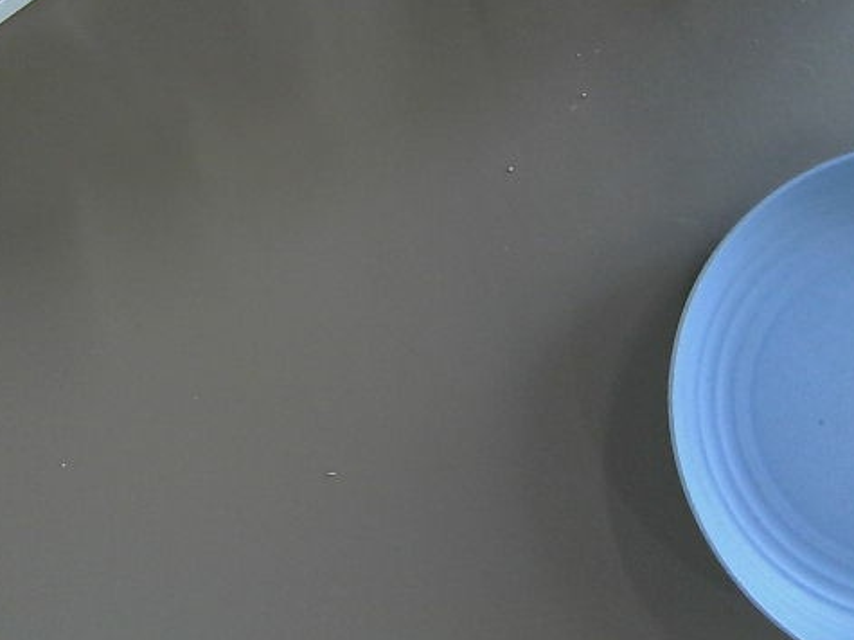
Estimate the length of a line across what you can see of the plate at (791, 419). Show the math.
True size ≈ 17.6 cm
Edge pixels: (773, 193), (773, 621)
Size in the image = 621 - 193 = 428 px
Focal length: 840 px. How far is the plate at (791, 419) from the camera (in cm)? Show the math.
Depth = focal length * true size / size in the image = 840 * 17.6 / 428 = 34.5 cm
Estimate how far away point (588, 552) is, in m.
0.368
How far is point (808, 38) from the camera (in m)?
0.386
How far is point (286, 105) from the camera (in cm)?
39.8
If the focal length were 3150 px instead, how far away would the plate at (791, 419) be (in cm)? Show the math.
Depth = focal length * true size / size in the image = 3150 * 17.6 / 428 = 129.5 cm
